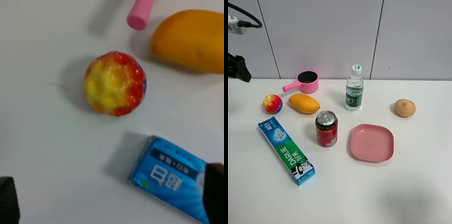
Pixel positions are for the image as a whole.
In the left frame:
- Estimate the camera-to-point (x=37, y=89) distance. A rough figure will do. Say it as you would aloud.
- thirty centimetres
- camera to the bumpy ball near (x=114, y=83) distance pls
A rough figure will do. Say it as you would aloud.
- twenty-six centimetres
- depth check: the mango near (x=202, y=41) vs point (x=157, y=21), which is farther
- point (x=157, y=21)
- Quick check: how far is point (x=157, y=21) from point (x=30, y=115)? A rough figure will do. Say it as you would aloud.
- seventeen centimetres
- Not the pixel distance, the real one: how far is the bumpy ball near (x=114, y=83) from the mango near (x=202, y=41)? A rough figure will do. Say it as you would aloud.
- nine centimetres
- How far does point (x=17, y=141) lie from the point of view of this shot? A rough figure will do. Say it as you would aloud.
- twenty-nine centimetres
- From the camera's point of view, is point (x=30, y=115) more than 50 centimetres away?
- no
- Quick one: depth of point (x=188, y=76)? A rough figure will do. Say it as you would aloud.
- thirty-one centimetres
